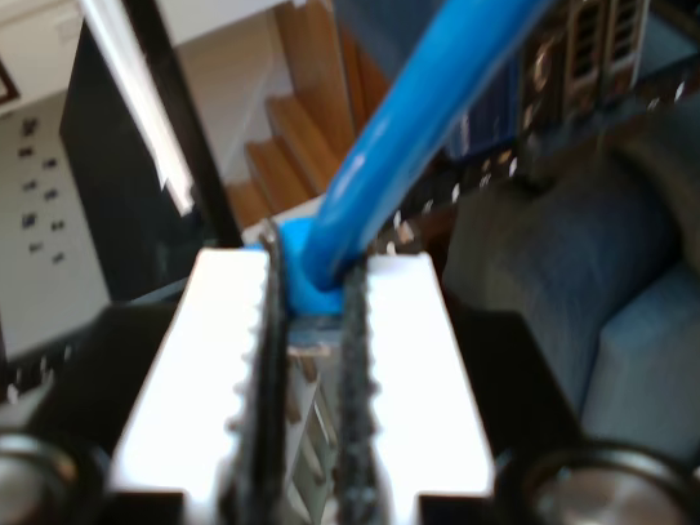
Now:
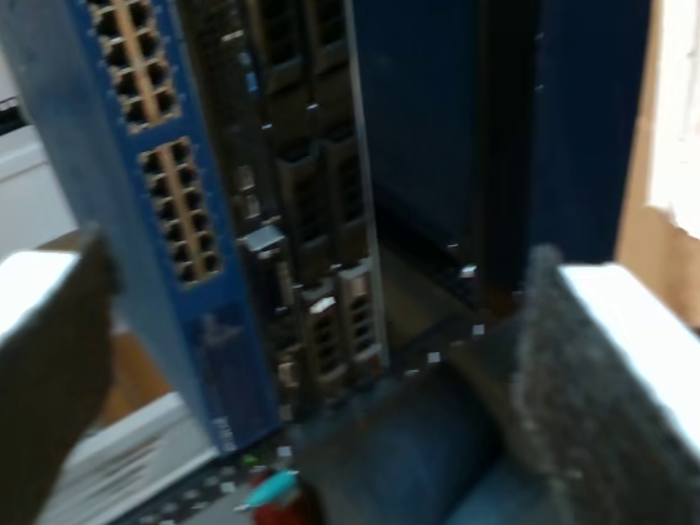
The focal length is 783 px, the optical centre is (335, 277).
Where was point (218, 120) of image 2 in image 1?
out of view
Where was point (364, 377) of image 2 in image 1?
[610, 93]
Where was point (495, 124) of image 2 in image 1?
out of view
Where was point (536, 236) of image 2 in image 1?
out of view
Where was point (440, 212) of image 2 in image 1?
out of view
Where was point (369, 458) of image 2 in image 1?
[542, 245]
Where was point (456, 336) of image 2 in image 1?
out of view
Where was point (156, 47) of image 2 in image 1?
out of view
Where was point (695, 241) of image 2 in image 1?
out of view
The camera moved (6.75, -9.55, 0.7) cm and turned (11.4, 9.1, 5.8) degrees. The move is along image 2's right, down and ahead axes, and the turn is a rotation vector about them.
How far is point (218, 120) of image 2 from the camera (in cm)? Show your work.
In image 1: out of view, so can't triangulate
Estimated depth ≈ 38.3 cm
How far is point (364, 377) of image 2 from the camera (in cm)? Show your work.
In image 1: (610, 93)
Lens distortion: small
With the camera's turn undone = (610, 93) rotated by (-11.4, -9.1, -5.8) degrees = (460, 237)
Disparity in y = 237 - 377 = -140 px
Pixels from centre = 237 - 277 = -40 px
Depth = (focal length × move down - pixels from centre × move ahead) / disparity = (783 × (-9.55) - (-40) × 0.7) / (-140) = (-7477.65 - (-28)) / (-140) = -7449.65 / (-140) = 53.2 cm
